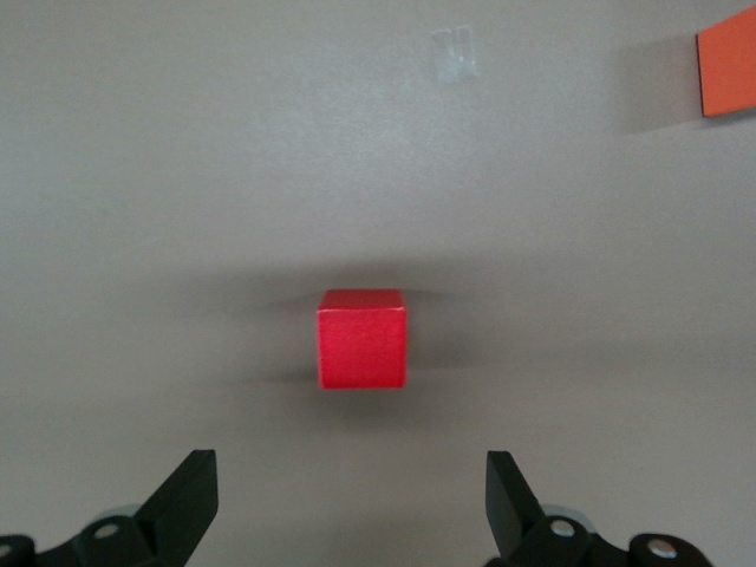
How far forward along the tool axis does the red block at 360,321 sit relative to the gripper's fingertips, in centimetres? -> 9 cm
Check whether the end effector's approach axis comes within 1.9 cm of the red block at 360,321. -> no
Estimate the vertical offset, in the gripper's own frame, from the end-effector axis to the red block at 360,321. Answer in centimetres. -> 4 cm up
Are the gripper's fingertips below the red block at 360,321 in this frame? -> yes
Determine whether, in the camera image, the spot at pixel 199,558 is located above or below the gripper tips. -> below
